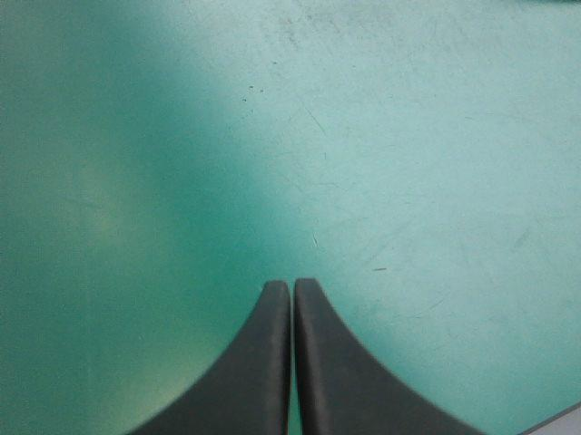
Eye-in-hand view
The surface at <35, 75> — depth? Measured from the camera, the surface at <35, 75> is 43.5 cm away.
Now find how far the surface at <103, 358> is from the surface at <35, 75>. The distance from the surface at <35, 75> to the surface at <103, 358> is 27.6 cm.
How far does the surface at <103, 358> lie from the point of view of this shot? From where the picture was taken, the surface at <103, 358> is about 34.1 cm away.
